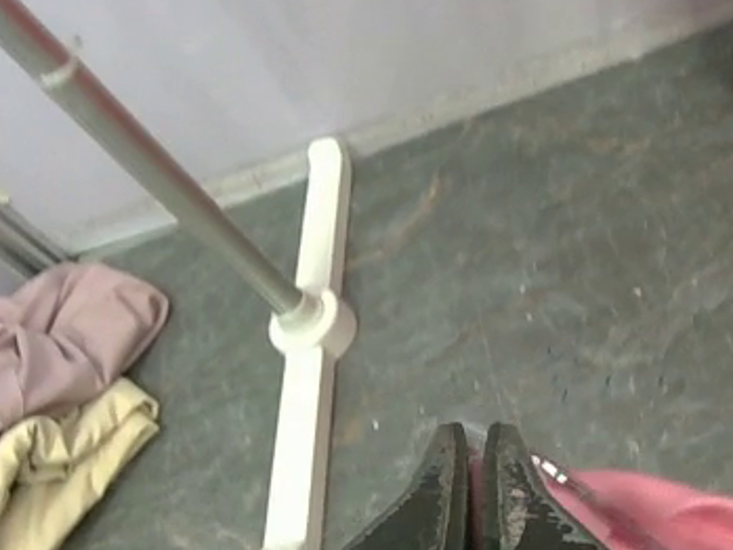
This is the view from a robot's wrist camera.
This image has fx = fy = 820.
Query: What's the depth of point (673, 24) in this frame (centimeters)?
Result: roughly 61.8 cm
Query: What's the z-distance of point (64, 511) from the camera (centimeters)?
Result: roughly 59.2 cm
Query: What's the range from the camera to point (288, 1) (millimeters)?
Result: roughly 629 mm
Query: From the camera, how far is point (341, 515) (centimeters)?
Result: roughly 51.1 cm
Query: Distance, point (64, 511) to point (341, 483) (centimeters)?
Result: roughly 20.6 cm
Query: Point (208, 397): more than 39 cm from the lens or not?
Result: yes
